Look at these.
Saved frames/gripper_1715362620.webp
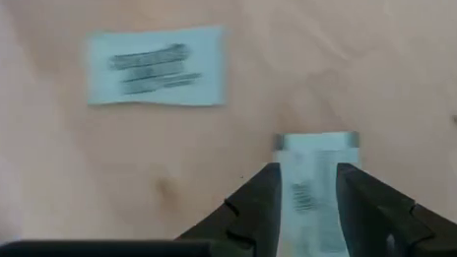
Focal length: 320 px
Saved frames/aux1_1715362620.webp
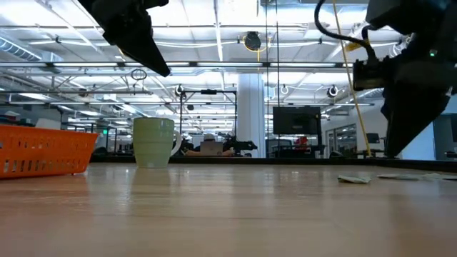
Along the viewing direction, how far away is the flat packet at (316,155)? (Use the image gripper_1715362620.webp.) 13.7 centimetres
